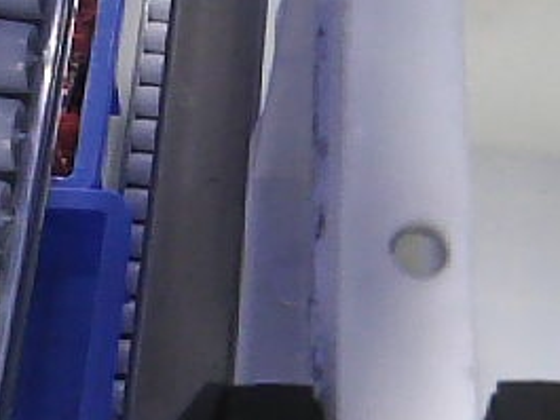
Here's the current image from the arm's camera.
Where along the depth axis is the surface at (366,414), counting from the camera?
Roughly 9.2 centimetres from the viewpoint.
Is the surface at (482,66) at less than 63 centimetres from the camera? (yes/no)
yes
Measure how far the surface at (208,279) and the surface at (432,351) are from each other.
Looks like 25.8 centimetres.
